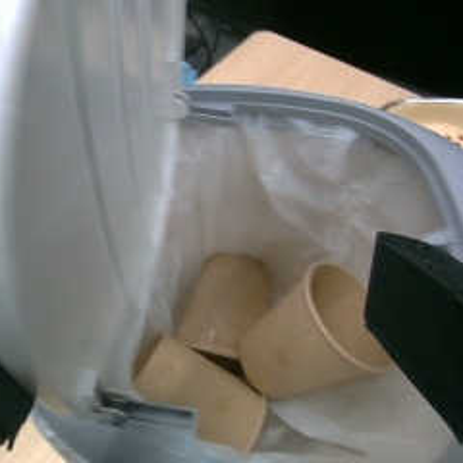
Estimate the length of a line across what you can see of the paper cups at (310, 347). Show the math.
Physical span: about 6.4 cm
Endpoints: (291, 292), (325, 389)
Apparent span = sqrt((325 - 291)^2 + (389 - 292)^2) = 103 px
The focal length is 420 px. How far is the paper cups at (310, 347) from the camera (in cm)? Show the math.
Distance = focal length * physical span / apparent span = 420 * 6.4 / 103 = 26.1 cm
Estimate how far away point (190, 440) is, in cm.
13.3
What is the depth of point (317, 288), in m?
0.278
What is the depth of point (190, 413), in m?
0.140
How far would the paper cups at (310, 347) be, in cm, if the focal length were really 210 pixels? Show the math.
Distance = focal length * physical span / apparent span = 210 * 6.4 / 103 = 13.0 cm
